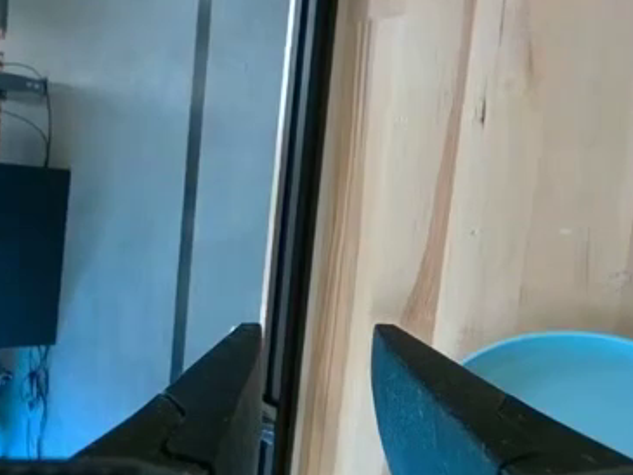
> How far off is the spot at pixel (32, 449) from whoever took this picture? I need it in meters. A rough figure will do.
2.73 m
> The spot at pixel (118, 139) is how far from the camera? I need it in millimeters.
2182 mm
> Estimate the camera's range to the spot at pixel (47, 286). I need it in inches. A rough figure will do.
96 in
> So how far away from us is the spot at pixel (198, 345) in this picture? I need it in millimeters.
1826 mm
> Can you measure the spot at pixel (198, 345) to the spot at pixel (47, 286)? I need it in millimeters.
1033 mm
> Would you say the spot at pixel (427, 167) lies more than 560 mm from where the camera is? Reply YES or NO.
NO
